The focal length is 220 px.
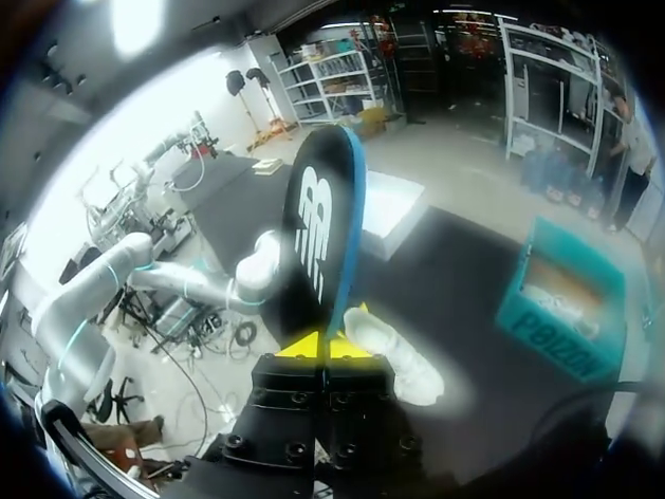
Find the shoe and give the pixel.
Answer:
(393, 359)

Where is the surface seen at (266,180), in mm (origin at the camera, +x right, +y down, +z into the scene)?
(-414, -440, 1328)

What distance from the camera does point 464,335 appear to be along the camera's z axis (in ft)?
1.49

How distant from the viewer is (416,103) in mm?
3894

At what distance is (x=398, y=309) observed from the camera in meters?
0.56

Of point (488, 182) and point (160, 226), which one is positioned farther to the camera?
point (160, 226)

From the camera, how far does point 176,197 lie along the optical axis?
3.29 metres

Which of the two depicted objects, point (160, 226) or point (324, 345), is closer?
point (324, 345)

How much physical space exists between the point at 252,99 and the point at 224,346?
4.58 m

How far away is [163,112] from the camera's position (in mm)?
2549

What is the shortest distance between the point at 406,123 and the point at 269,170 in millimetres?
2982

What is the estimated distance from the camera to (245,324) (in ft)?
5.20

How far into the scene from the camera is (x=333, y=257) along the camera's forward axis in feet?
0.35

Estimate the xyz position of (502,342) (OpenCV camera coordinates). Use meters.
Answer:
(0.426, 0.228, 0.400)

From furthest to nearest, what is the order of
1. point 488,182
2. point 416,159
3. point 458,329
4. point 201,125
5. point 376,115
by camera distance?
point 376,115
point 416,159
point 488,182
point 201,125
point 458,329

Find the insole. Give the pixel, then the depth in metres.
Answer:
[319, 234], 0.123 metres

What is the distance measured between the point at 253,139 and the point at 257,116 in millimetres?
516

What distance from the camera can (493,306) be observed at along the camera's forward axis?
0.47m

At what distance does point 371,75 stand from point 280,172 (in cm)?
262.3
